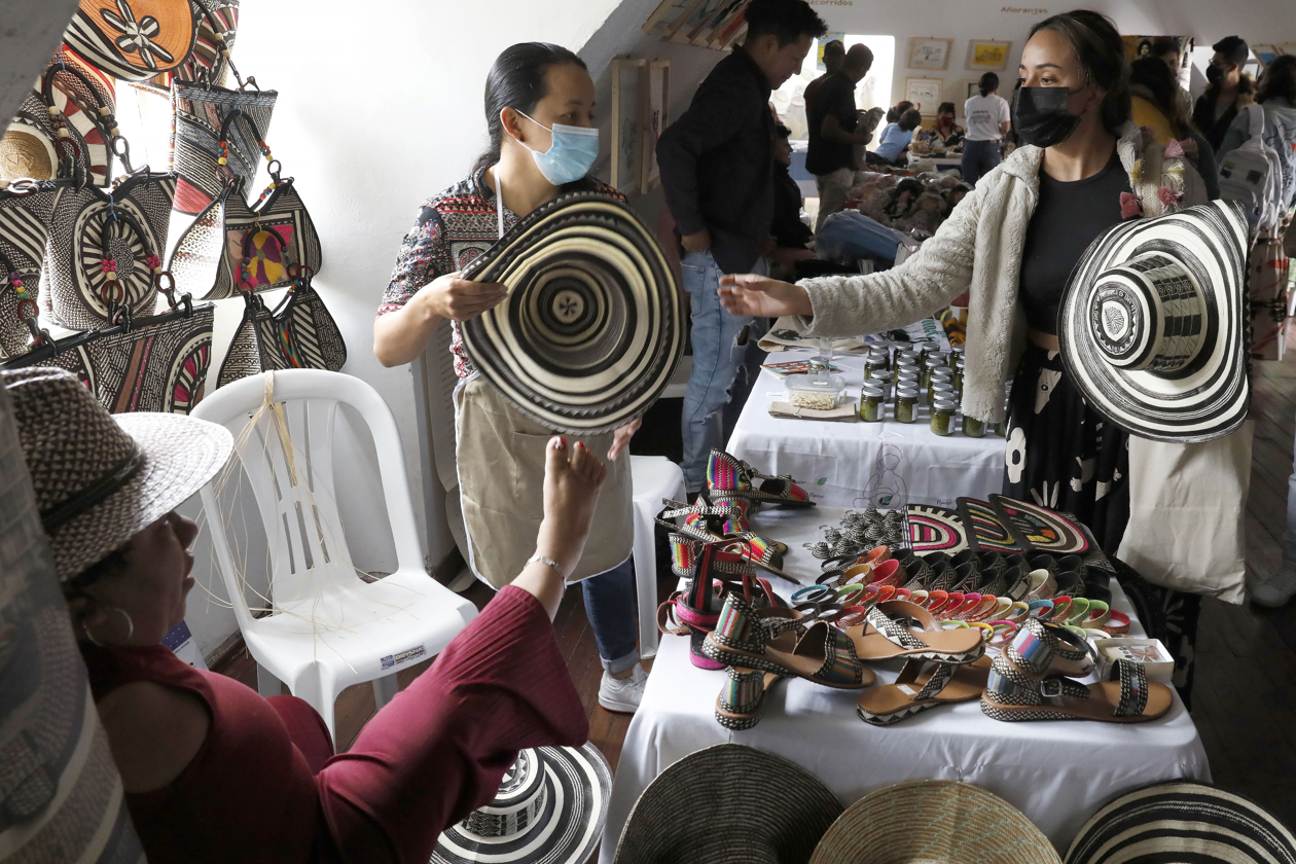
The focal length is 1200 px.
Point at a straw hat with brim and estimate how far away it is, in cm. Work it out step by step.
Location: (1161, 325)
Edge pixels: (1154, 439), (1172, 214)
Span in pixels = √((1172 - 1154)² + (439 - 214)²) = 226 px
True span ≈ 39.8 cm
Distance = focal length · true span / span in pixels = 1200 · 39.8 / 226 = 211.3 cm
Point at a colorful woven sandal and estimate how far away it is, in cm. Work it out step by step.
Location: (777, 652)
Edge pixels: (716, 627), (875, 677)
Span in pixels = √((875 - 716)² + (677 - 627)²) = 167 px
True span ≈ 26.8 cm
Distance = focal length · true span / span in pixels = 1200 · 26.8 / 167 = 192.6 cm
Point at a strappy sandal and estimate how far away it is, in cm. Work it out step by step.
Location: (1073, 695)
Edge pixels: (985, 693), (1173, 699)
Span in pixels = √((1173 - 985)² + (699 - 693)²) = 188 px
True span ≈ 29.1 cm
Distance = focal length · true span / span in pixels = 1200 · 29.1 / 188 = 185.7 cm
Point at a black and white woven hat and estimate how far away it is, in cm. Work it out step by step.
Location: (578, 315)
Edge pixels: (576, 193), (583, 434)
Span in pixels = √((583 - 576)² + (434 - 193)²) = 241 px
True span ≈ 41.1 cm
Distance = focal length · true span / span in pixels = 1200 · 41.1 / 241 = 204.6 cm
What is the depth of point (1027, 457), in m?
2.610
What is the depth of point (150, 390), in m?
2.718
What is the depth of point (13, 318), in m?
2.309
